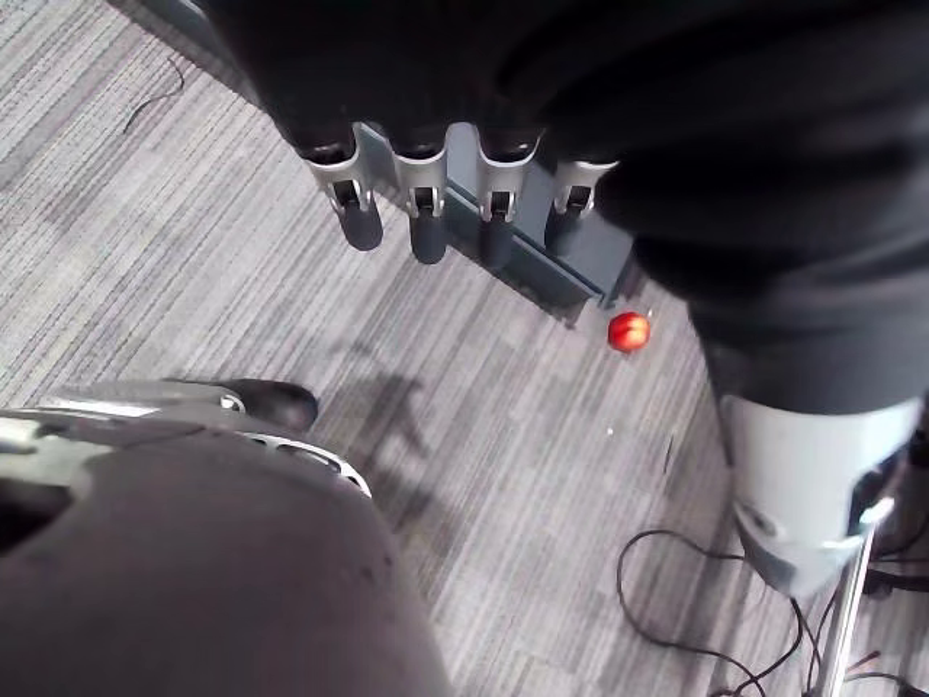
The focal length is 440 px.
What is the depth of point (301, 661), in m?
0.10
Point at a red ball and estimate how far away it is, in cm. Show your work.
Position in the image: (630, 327)
Endpoints: (629, 312), (629, 352)
Apparent size = 352 - 312 = 40 px
Real size ~ 6.5 cm
Distance from the camera = focal length * real size / apparent size = 440 * 6.5 / 40 = 71.5 cm
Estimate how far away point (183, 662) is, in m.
0.09
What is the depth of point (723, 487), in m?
0.81
